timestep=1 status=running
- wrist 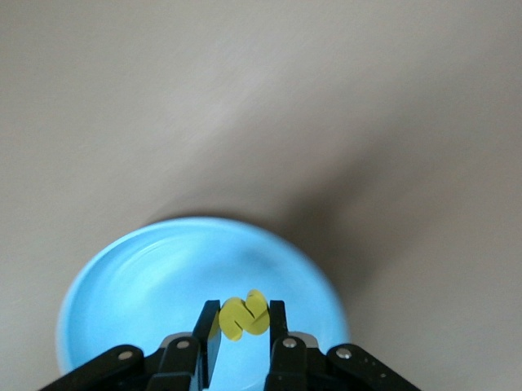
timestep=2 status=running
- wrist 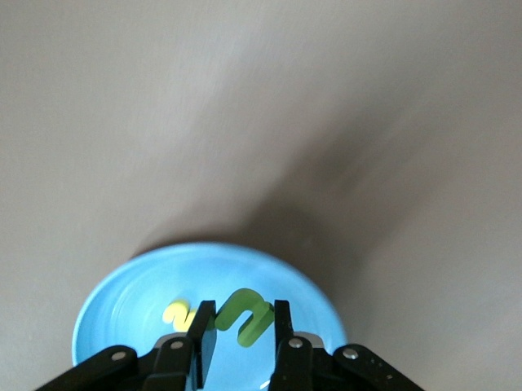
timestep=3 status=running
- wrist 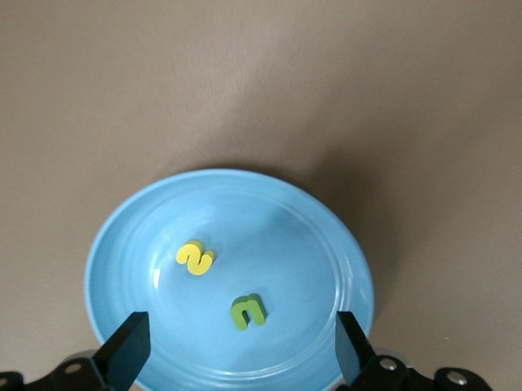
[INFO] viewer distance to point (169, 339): 24.6 cm
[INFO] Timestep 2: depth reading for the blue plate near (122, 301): 23.1 cm
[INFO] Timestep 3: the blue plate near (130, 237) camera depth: 22.1 cm
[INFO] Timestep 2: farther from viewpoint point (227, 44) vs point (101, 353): point (227, 44)
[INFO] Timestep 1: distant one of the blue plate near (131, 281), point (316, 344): the blue plate near (131, 281)
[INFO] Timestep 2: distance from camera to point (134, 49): 19.0 cm
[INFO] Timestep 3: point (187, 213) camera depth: 21.8 cm
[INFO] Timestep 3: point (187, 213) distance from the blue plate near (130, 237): 4.3 cm
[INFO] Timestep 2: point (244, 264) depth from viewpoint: 22.0 cm
